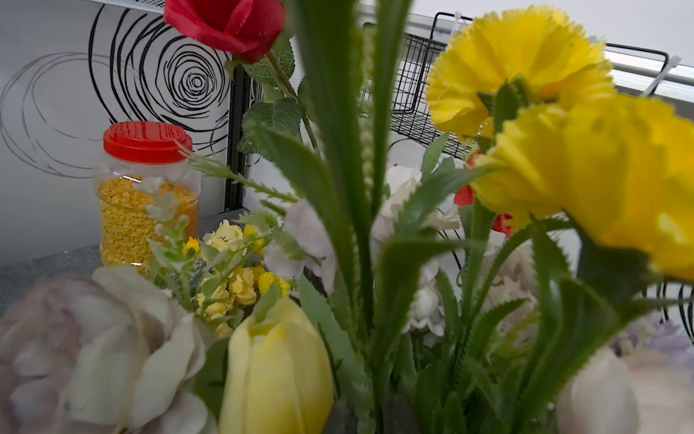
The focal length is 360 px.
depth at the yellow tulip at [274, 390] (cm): 9
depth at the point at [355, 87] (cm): 7
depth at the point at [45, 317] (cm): 9
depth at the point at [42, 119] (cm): 57
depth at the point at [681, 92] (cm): 32
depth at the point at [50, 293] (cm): 10
